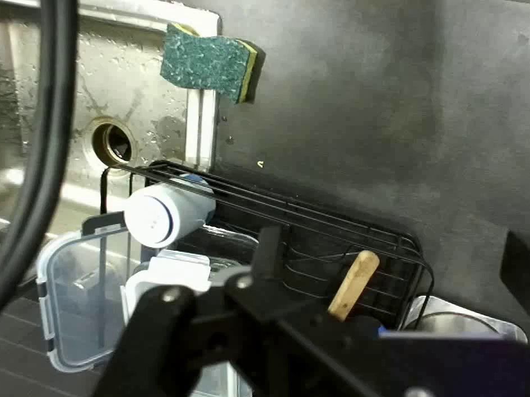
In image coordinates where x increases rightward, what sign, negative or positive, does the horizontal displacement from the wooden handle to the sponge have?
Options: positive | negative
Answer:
negative
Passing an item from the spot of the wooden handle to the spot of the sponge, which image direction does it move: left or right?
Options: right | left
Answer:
left
